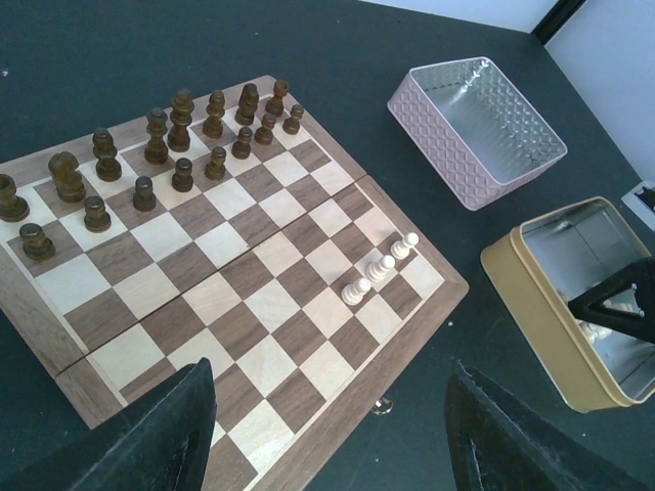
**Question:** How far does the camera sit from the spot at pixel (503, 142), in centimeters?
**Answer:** 54.0 cm

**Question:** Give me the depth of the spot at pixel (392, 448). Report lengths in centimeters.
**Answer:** 29.6 cm

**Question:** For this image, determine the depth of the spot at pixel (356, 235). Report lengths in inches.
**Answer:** 13.5 in

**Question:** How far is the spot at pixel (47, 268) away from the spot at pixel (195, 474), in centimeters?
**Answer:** 21.9 cm

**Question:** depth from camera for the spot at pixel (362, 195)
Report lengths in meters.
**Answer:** 0.369 m

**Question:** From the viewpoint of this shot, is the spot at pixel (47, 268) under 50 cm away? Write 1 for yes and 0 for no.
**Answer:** 1

